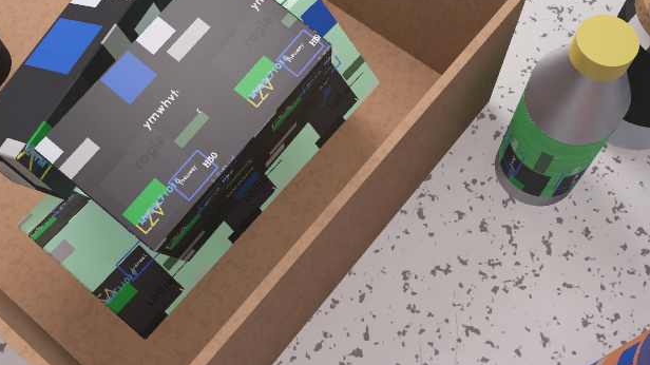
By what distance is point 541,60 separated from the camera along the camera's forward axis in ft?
1.283

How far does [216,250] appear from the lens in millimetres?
403

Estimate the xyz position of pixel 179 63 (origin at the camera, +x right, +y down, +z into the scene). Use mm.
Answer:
(-62, -51, 318)

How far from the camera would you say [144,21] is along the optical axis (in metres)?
0.406

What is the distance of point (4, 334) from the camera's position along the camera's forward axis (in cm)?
32.3

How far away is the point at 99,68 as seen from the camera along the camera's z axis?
38.7cm

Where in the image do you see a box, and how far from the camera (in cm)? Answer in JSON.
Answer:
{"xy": [193, 111], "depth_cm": 31.5}

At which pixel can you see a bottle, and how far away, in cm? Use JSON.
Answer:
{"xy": [568, 112], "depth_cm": 37.3}

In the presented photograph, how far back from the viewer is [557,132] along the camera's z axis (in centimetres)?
38.5

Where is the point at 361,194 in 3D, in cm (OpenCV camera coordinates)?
(1.8, 0.6, 36.0)

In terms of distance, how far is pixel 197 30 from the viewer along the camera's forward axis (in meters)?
0.321

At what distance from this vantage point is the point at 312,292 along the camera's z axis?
0.405m
